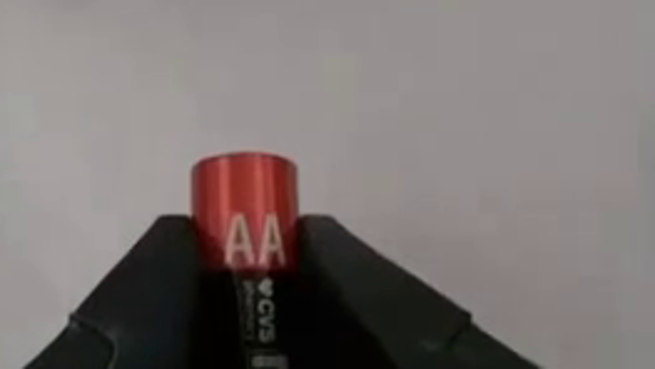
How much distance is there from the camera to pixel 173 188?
23.8 cm

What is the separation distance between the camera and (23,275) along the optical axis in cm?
24.0

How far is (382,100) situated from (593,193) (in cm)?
5.9

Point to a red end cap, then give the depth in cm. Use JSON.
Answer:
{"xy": [245, 208], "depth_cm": 9.3}

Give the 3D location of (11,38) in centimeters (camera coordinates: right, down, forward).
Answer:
(-10.3, -4.7, 24.9)

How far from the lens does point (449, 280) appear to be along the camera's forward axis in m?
0.228

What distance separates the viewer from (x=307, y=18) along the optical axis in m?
0.239

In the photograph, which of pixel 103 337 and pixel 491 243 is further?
pixel 491 243

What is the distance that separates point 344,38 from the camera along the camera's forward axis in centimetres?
23.7

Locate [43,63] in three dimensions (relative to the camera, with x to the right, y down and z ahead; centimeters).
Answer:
(-9.1, -3.8, 24.7)

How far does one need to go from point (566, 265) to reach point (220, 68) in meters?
0.107

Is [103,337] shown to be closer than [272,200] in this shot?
Yes

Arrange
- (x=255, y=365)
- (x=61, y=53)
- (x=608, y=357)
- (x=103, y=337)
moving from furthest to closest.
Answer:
1. (x=61, y=53)
2. (x=608, y=357)
3. (x=255, y=365)
4. (x=103, y=337)

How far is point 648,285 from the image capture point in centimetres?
22.3

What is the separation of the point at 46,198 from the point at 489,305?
0.430 feet

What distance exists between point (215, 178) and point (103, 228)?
0.506ft

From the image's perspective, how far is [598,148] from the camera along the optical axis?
0.746 feet

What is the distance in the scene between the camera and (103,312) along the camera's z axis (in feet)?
0.238
